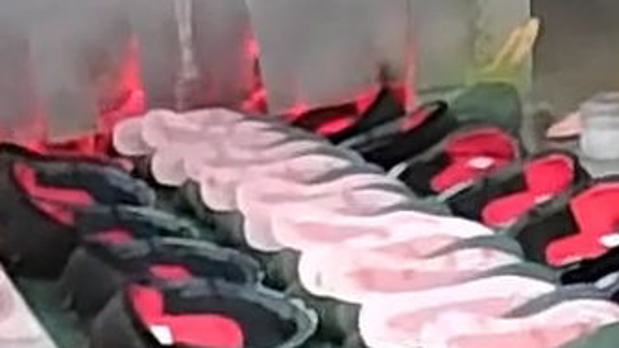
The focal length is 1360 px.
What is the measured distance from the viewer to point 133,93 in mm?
2441

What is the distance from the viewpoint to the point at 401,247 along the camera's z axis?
1.580 meters

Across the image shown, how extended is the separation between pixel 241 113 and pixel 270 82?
0.538 ft

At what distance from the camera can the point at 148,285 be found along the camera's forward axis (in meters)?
1.581

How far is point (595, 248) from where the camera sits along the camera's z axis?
5.476 ft

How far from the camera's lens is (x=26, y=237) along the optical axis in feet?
5.835

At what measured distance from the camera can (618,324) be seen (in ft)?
4.274

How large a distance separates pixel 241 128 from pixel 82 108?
26.5cm

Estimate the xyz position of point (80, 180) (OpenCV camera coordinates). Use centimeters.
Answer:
(-33.3, 1.1, 206.5)

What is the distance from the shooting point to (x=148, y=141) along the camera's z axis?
87.02 inches

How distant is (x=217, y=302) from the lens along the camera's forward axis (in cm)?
154.6

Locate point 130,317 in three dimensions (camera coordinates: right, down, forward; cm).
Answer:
(-18.4, 14.9, 144.1)

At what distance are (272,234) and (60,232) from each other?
261mm

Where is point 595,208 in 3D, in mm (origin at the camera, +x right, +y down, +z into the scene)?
(365, 43, 1717)

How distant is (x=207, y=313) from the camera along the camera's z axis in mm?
1523

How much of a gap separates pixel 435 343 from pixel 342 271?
0.795 feet
